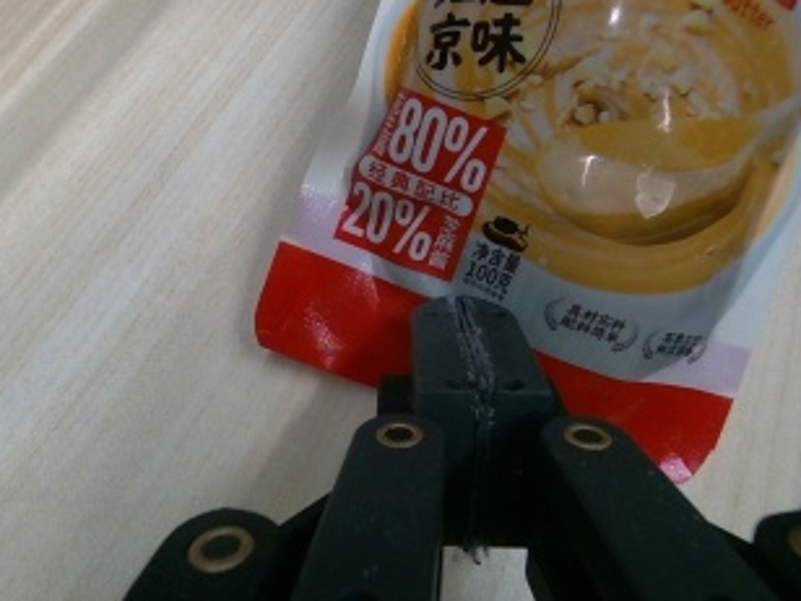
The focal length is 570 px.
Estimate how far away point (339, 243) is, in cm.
10.9
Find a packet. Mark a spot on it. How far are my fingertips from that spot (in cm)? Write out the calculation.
Where the fingertips would meet: at (456, 347), depth ≈ 11.4 cm
Packet: at (552, 173), depth ≈ 10.4 cm
Forward = object depth − fingertip depth = 10.4 − 11.4 = -1.0 cm
Right of the fingertips ≈ 1.7 cm
Down from the fingertips ≈ -3.3 cm
Total distance = √(forward² + right² + down²) = √((-1.0)² + 1.7² + (-3.3)²) = 3.8 cm
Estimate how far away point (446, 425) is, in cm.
7.5
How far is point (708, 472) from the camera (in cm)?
11.9
